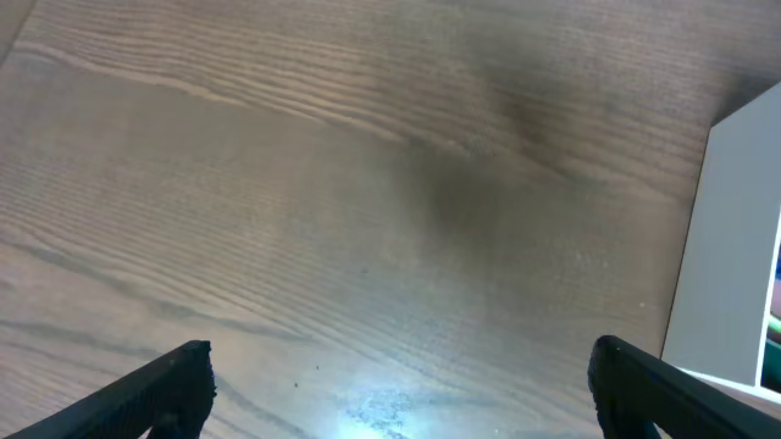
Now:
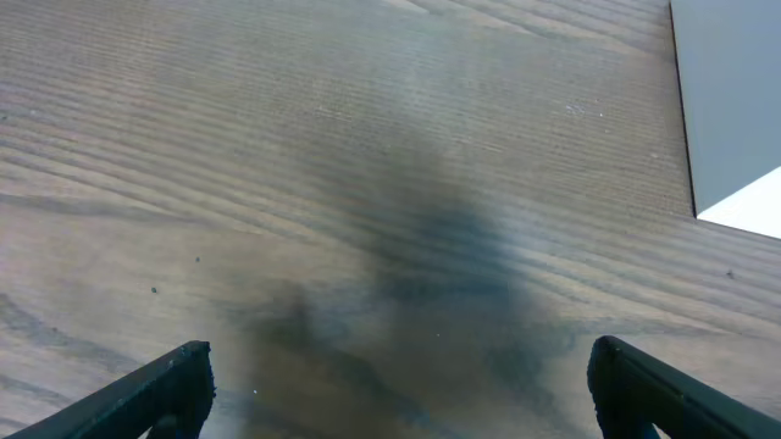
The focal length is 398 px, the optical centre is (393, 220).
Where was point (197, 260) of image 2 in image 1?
[317, 367]
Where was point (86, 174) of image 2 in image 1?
[250, 304]
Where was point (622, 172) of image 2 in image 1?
[611, 319]
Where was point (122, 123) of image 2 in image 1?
[265, 266]
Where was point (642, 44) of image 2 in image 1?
[666, 186]
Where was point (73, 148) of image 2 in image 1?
[240, 284]
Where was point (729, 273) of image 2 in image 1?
hidden
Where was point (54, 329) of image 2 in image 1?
[249, 401]
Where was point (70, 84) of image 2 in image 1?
[231, 234]
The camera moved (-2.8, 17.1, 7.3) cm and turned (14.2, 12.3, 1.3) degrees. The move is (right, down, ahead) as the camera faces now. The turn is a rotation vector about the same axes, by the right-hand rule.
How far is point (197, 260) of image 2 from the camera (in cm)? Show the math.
Same point in image 1: (317, 367)
Lens distortion: small
With the camera's turn undone = (317, 367) rotated by (-14.2, -12.3, -1.3) degrees = (210, 514)
Disparity in y = 514 − 260 = 254 px
Pixels from centre = 514 − 220 = 294 px
Depth = (focal length × move down − pixels from centre × move ahead) / disparity = (398 × 17.1 − 294 × 7.3) / 254 = (6805.8 − 2146.2) / 254 = 4659.6 / 254 = 18.3 cm
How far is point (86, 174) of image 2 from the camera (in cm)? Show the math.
Same point in image 1: (250, 304)
Lens distortion: small
With the camera's turn undone = (250, 304) rotated by (-14.2, -12.3, -1.3) degrees = (126, 438)
Disparity in y = 438 − 174 = 264 px
Pixels from centre = 438 − 220 = 218 px
Depth = (focal length × move down − pixels from centre × move ahead) / disparity = (398 × 17.1 − 218 × 7.3) / 264 = (6805.8 − 1591.4) / 264 = 5214.4 / 264 = 19.8 cm
